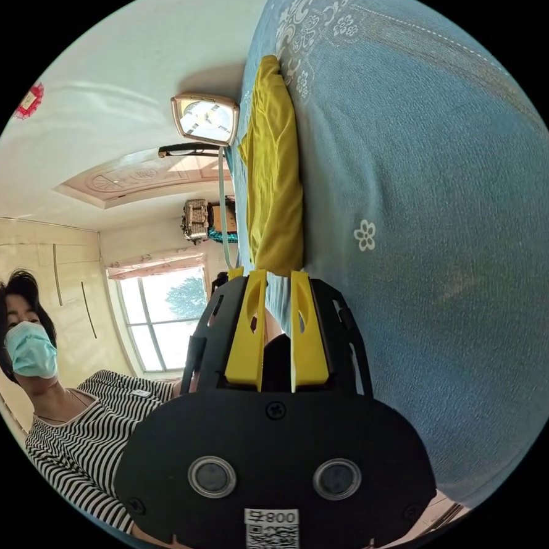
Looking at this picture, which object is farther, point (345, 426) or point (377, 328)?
point (377, 328)

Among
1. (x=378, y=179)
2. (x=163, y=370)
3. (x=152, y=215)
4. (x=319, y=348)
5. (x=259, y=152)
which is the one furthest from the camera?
(x=163, y=370)

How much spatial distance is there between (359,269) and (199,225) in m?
2.61

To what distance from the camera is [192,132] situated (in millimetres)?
824

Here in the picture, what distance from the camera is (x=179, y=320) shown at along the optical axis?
358.6cm

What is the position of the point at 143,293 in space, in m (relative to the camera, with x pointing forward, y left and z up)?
(3.252, 2.959, -0.403)

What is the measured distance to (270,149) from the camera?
10.95 inches

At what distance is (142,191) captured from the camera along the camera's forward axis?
177.1 centimetres

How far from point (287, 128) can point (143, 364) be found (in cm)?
545.5

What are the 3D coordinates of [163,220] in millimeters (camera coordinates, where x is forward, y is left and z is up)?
(2900, 2158, 1052)

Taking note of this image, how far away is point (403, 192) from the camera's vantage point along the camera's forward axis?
0.09 m

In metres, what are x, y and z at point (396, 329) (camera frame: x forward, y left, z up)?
(0.098, -0.084, -0.037)

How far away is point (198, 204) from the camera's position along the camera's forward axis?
7.595 feet

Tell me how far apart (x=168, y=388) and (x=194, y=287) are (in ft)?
11.45

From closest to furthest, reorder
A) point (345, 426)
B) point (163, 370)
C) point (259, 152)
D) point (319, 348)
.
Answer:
point (345, 426), point (319, 348), point (259, 152), point (163, 370)

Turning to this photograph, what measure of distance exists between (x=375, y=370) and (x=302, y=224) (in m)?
0.20

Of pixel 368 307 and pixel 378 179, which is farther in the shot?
pixel 368 307

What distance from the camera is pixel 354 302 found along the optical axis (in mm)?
144

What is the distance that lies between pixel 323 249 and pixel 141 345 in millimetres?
5028

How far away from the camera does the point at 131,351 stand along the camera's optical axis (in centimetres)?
324.4

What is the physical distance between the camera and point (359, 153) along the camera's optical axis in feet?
0.37

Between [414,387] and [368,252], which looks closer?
[414,387]

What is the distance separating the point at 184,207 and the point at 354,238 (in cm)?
291.0
